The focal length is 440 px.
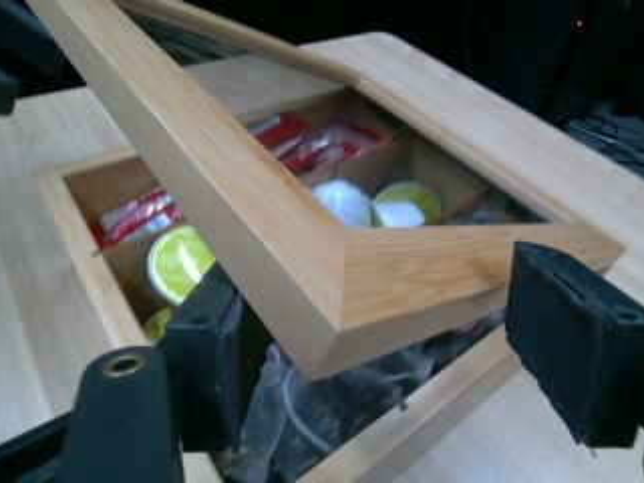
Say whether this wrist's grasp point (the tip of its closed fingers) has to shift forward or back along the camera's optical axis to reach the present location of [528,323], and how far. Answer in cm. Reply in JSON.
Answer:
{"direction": "back", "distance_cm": 2.6}

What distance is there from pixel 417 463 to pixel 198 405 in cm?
18.8

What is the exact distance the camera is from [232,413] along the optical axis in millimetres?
73

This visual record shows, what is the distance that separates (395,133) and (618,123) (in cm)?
196.5

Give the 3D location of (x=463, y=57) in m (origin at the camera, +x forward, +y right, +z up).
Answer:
(1.526, 0.509, 0.658)

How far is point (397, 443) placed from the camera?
15.7cm

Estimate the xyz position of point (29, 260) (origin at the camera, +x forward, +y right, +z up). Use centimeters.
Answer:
(30.0, -19.2, -1.3)

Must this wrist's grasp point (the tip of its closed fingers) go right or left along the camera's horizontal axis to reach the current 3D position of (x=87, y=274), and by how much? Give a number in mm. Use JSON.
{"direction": "left", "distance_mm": 121}

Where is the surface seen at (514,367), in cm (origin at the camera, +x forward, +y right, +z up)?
(23.5, 10.7, -7.0)

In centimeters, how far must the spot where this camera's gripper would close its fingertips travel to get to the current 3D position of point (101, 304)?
13.7

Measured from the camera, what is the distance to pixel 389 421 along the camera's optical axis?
0.162 metres

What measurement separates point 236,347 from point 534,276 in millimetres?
58

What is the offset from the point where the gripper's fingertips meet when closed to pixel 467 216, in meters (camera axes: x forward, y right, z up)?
(0.139, 0.069, 0.021)

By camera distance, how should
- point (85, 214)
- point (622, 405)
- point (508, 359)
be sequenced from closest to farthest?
point (622, 405) < point (508, 359) < point (85, 214)

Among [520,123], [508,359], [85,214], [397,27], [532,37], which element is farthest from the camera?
[397,27]

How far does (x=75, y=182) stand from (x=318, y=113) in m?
0.165

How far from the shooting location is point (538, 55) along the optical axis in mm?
1421

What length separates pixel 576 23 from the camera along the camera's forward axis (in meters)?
1.361

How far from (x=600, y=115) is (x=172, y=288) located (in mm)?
2141

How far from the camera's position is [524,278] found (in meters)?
0.087

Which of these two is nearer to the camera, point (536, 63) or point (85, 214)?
point (85, 214)

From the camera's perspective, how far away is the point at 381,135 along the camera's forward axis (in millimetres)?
321

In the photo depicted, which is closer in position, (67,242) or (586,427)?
(586,427)

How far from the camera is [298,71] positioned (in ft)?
1.051

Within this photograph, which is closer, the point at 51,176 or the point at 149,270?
the point at 149,270

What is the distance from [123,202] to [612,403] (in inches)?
10.93

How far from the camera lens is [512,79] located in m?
1.505
